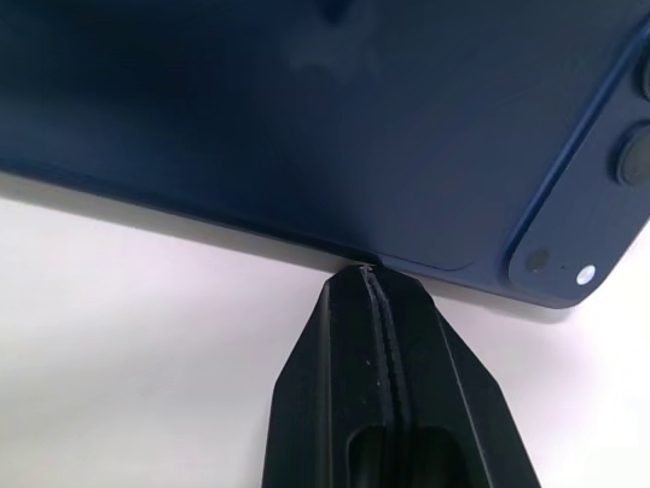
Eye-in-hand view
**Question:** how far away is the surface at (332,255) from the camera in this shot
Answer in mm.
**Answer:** 94mm

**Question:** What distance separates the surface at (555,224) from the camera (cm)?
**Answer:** 10.4cm

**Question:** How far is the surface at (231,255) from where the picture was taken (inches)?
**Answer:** 3.5in

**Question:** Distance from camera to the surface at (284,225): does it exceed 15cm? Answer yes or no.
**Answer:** no

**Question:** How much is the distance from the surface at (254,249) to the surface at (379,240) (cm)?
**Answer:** 2.4cm

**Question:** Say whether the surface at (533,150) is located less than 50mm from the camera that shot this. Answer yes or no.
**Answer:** no

